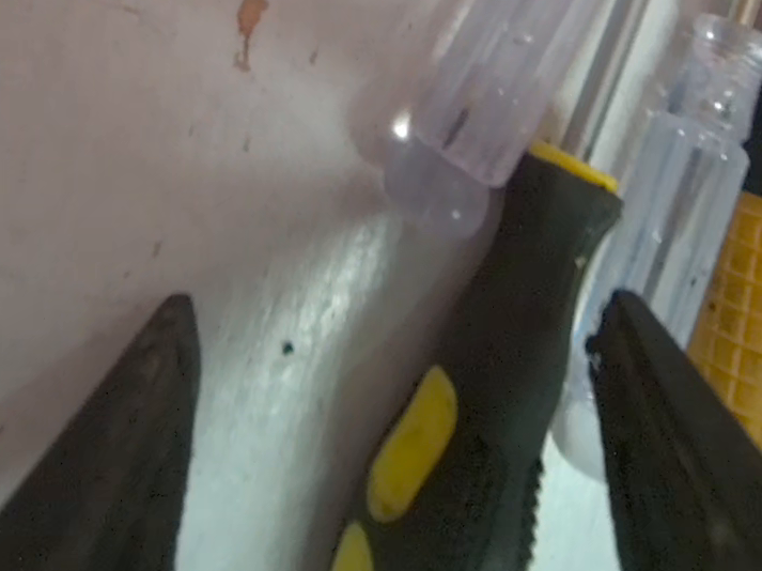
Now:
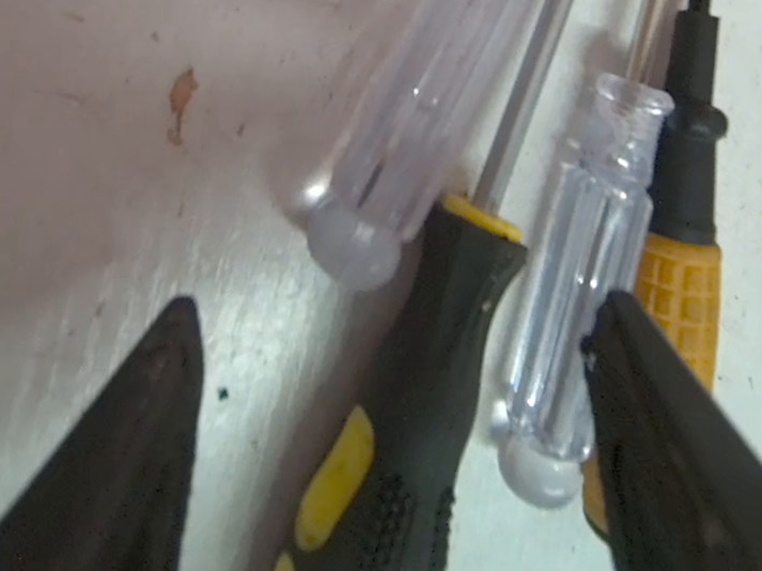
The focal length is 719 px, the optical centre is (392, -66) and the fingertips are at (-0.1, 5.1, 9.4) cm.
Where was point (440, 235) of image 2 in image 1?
[530, 183]
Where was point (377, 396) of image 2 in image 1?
[458, 356]
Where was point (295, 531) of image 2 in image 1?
[366, 500]
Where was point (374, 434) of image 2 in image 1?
[456, 397]
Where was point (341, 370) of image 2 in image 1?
[417, 326]
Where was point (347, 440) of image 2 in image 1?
[424, 402]
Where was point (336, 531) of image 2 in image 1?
[416, 501]
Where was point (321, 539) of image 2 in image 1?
[399, 509]
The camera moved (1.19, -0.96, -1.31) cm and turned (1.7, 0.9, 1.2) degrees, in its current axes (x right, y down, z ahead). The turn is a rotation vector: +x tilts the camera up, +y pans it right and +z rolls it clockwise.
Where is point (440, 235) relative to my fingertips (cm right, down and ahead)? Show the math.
In image 1: (530, 183)
Lens distortion: small
Corrected for the turn = (530, 183) rotated by (-1.7, -0.9, -1.2) degrees = (525, 204)
Parallax in x = 525 - 440 = 85 px
Pixels from centre = 525 - 392 = 133 px
Depth = (focal length · move right - pixels from centre · move ahead) / parallax = (719 · 1.19 - 133 · (-1.31)) / 85 = (855.61 - (-174.23)) / 85 = 1029.84 / 85 = 12.1 cm
Right of the camera ≈ 0.8 cm
Down from the camera ≈ 4.8 cm
From the fingertips = (right, down, depth) - fingertips = (0.8, 4.8, 12.1) - (-0.1, 5.1, 9.4) = (0.9, -0.3, 2.7) cm
Between the fingers? no
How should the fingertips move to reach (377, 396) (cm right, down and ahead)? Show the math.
In image 1: (458, 356)
Lens distortion: small
Corrected for the turn = (458, 356) rotated by (-1.7, -0.9, -1.2) degrees = (457, 383)
Parallax in x = 457 - 377 = 80 px
Pixels from centre = 457 - 392 = 65 px
Depth = (focal length · move right - pixels from centre · move ahead) / parallax = (719 · 1.19 - 65 · (-1.31)) / 80 = (855.61 - (-85.15)) / 80 = 940.76 / 80 = 11.8 cm
Right of the camera ≈ -0.2 cm
Down from the camera ≈ 7.1 cm
From the fingertips = (right, down, depth) - fingertips = (-0.2, 7.1, 11.8) - (-0.1, 5.1, 9.4) = (-0.1, 2.0, 2.4) cm
Between the fingers? no
